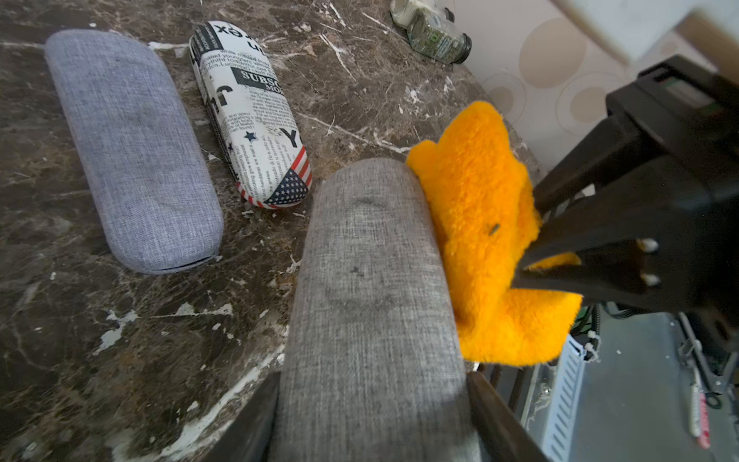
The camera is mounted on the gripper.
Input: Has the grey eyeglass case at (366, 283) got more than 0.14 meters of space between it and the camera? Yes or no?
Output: no
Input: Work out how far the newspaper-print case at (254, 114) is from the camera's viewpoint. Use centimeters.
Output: 21.2 centimeters
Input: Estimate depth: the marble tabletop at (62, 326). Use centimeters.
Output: 15.0 centimeters
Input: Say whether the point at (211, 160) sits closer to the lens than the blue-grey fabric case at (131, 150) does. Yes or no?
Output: no
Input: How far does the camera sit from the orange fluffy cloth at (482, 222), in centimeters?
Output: 11.0 centimeters
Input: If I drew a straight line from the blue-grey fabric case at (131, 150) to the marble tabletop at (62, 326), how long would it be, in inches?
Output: 3.8 inches
